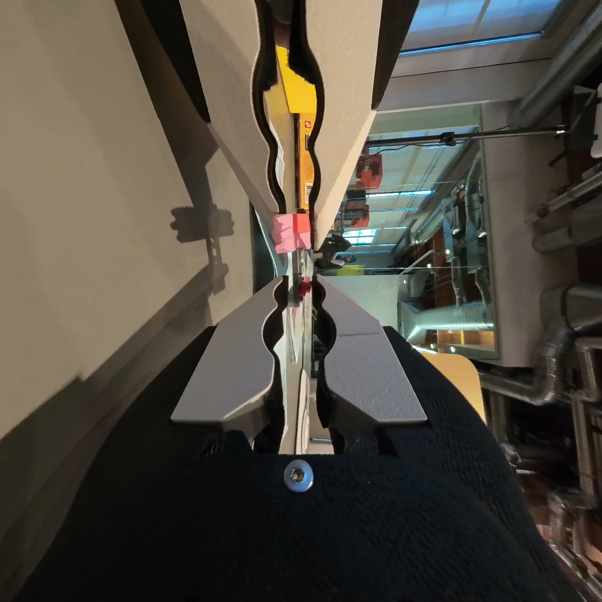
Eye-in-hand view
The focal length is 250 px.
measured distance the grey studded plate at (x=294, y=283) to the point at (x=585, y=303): 312.8 centimetres
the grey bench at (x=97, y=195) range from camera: 8.0 centimetres
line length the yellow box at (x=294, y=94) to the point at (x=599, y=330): 317.0 centimetres
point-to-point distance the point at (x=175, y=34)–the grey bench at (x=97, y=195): 6.2 centimetres
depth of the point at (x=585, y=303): 213.4 centimetres
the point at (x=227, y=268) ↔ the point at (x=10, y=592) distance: 14.5 centimetres
